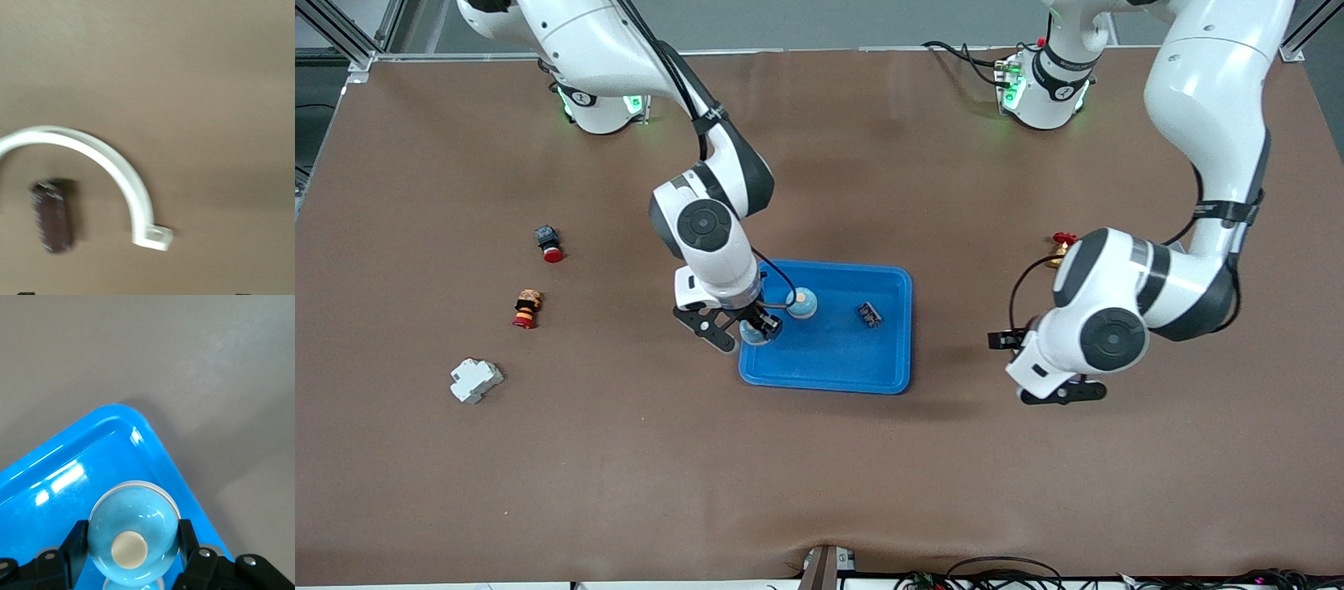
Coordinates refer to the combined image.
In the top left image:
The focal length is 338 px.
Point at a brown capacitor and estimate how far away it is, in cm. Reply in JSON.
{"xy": [53, 214], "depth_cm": 28.3}
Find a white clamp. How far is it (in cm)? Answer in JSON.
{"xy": [120, 169], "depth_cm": 26.5}
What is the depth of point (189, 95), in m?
0.25
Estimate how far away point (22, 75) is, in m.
0.26
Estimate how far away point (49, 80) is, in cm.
26.3
